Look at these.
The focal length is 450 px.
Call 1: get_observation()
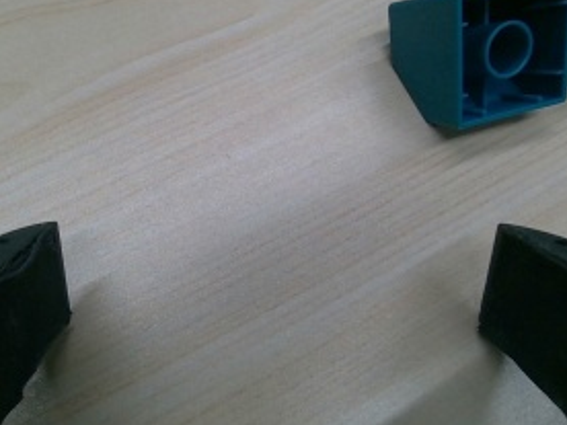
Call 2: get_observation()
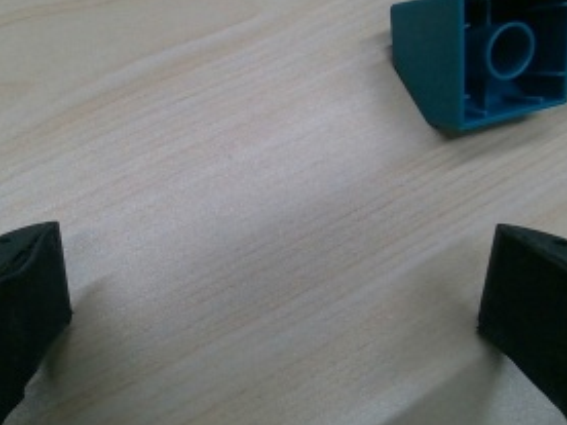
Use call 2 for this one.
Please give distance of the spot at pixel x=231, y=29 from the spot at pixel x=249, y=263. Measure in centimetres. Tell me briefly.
Close to 7.7 centimetres.
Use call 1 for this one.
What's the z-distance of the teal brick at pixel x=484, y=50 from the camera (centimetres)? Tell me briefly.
Roughly 11.3 centimetres from the viewpoint.
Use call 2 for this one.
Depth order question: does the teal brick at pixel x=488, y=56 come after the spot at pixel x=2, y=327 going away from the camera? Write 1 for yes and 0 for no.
1
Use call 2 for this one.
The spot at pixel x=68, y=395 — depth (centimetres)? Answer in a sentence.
The depth is 8.5 centimetres.
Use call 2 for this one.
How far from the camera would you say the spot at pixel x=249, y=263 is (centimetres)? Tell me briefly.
Depth: 10.2 centimetres.
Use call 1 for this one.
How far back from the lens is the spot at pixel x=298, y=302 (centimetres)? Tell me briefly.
9.9 centimetres.
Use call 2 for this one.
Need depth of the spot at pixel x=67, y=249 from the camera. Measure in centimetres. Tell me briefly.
Around 10.0 centimetres.
